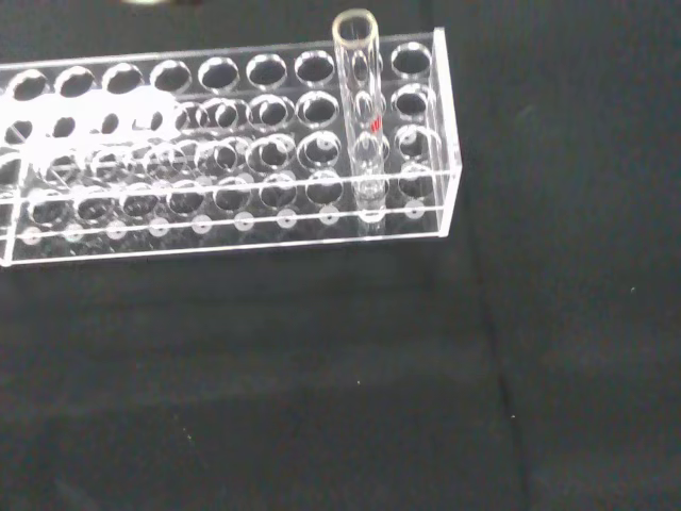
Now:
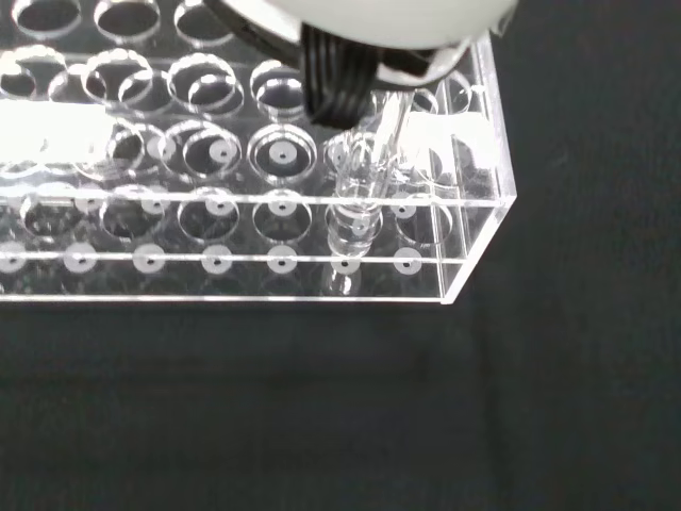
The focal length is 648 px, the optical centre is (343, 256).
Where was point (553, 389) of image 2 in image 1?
[522, 287]
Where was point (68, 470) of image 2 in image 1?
[209, 354]
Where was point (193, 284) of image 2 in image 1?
[273, 236]
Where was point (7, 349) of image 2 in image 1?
[163, 285]
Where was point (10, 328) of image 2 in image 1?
[162, 272]
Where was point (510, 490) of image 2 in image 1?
[490, 353]
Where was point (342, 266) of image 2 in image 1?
[371, 215]
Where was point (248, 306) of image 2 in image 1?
[310, 247]
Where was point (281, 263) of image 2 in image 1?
[329, 218]
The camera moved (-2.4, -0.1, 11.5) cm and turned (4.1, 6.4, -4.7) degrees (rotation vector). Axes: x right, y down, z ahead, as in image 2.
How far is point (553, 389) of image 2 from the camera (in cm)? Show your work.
Match in image 1: (522, 287)
Lens distortion: small
Corrected for the turn = (522, 287) rotated by (-4.1, -6.4, 4.7) degrees = (442, 344)
Shift in x = 442 - 553 = -111 px
Pixels from centre = 442 - 343 = 99 px
Depth = (focal length × move right - pixels from centre × move ahead) / shift = (648 × (-2.4) - 99 × 11.5) / (-111) = (-1555.2 - 1138.5) / (-111) = -2693.7 / (-111) = 24.3 cm
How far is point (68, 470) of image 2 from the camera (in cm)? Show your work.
Match in image 1: (209, 354)
Lens distortion: small
Corrected for the turn = (209, 354) rotated by (-4.1, -6.4, 4.7) degrees = (119, 391)
Shift in y = 391 - 470 = -79 px
Pixels from centre = 391 - 256 = 135 px
Depth = (focal length × move down - pixels from centre × move ahead) / shift = (648 × (-0.1) - 135 × 11.5) / (-79) = (-64.8 - 1552.5) / (-79) = -1617.3 / (-79) = 20.5 cm
